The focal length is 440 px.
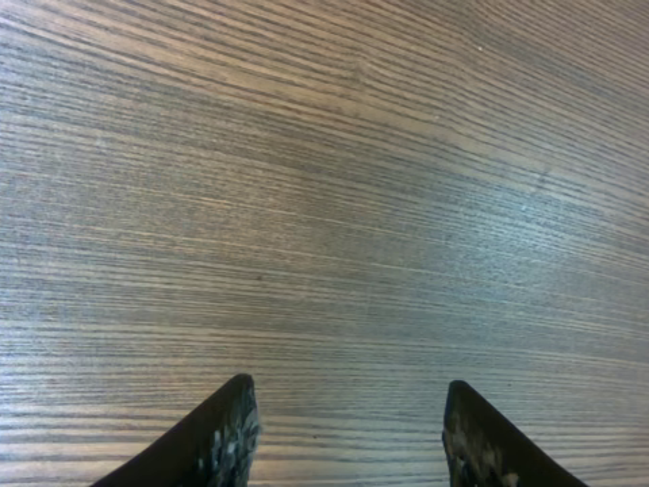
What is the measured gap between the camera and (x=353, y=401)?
0.656 ft

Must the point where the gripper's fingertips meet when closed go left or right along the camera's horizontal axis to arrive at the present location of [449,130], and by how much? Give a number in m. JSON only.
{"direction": "right", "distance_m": 0.046}

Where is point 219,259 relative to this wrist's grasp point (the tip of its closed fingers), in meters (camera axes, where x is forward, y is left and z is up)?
(0.071, 0.045, 0.028)

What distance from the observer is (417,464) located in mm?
222

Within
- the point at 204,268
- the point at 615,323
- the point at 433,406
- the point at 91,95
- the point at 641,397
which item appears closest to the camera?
the point at 91,95

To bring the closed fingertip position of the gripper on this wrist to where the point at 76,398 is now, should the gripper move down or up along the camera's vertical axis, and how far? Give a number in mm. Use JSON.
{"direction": "down", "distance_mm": 22}

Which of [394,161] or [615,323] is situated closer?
[394,161]

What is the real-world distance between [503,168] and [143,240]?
151mm

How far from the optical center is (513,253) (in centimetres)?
20.6

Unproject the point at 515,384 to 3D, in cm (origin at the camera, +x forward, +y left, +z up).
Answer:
(22.9, -10.3, -7.6)

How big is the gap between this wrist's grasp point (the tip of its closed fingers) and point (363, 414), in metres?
0.119

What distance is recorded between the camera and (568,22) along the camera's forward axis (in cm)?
18.3

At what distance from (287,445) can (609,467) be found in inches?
9.00

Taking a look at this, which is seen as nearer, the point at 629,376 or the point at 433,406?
the point at 433,406

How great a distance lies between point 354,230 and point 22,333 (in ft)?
0.399

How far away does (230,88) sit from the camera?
0.152m

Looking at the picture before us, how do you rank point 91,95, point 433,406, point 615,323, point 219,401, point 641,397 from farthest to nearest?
1. point 641,397
2. point 615,323
3. point 433,406
4. point 91,95
5. point 219,401

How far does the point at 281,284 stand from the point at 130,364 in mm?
62

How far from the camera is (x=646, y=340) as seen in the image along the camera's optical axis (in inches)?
10.00

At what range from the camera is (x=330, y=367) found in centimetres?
19.2

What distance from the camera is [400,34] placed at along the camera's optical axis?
0.539ft

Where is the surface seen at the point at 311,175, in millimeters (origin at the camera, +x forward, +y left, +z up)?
(168, 5, 26)

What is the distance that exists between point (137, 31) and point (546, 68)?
0.163m

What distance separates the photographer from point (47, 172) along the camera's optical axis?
14.3 centimetres

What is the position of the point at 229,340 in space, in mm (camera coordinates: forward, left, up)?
(175, 37, -38)

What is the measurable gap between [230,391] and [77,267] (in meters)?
0.097
